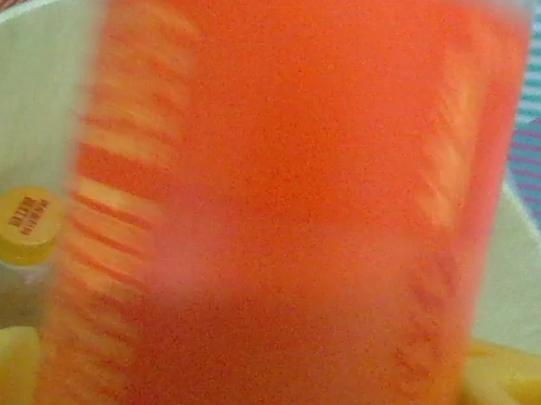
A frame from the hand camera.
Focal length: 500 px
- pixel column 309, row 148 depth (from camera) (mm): 62
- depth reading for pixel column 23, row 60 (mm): 140
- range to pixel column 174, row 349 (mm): 62
